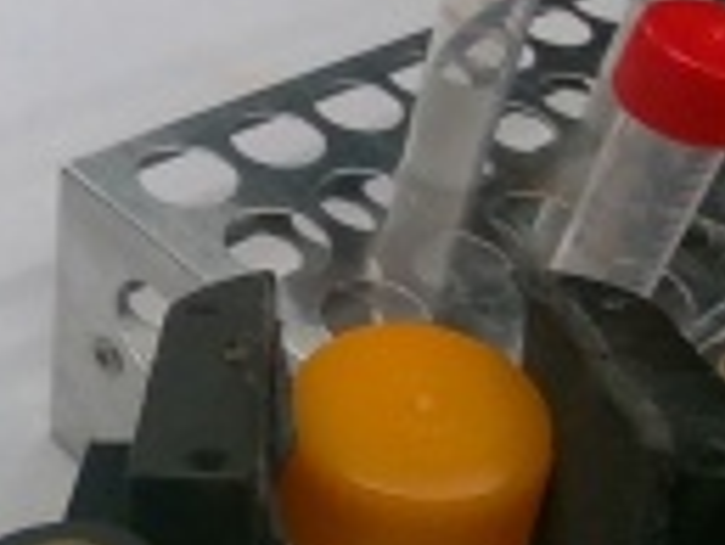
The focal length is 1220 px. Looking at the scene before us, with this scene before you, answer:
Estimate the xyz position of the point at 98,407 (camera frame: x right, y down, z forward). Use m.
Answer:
(-0.055, 0.028, 0.247)

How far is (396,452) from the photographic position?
0.294ft

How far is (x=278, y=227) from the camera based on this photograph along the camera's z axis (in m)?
0.22

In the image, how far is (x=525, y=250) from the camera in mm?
229

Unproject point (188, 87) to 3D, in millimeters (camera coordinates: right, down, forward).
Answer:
(-56, -58, 388)

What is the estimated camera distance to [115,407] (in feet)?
0.79

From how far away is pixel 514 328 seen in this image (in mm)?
210

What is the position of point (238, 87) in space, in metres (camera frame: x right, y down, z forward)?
(-0.040, -0.059, 0.393)

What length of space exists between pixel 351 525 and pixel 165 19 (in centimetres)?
35.2

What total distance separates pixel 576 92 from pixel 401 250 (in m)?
0.08

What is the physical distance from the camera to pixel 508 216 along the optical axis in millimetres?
237

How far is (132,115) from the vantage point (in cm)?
37.1

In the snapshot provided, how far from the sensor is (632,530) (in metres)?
0.08

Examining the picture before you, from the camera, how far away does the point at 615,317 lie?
0.10 m

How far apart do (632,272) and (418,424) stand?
0.332 ft
